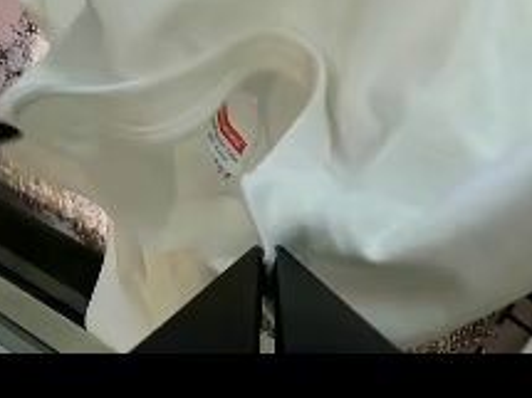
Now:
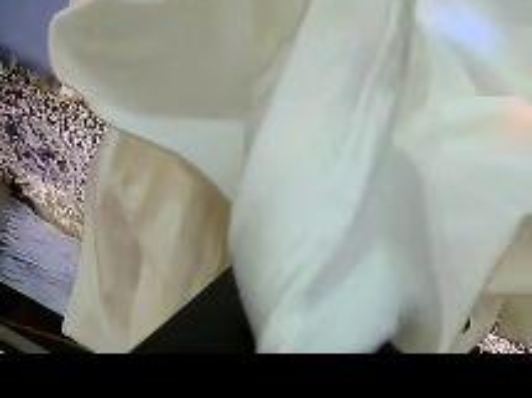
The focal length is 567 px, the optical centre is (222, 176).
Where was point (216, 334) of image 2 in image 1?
on the gripper
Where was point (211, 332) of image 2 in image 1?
on the gripper
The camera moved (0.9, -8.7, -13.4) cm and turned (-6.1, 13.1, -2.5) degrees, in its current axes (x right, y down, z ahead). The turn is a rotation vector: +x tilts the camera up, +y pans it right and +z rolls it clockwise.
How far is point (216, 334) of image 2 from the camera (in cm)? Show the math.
Match in image 1: it moves with the camera, so can't triangulate
Depth ≈ 10.9 cm
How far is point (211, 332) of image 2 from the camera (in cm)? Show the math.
Match in image 1: it moves with the camera, so can't triangulate
Depth ≈ 11.0 cm
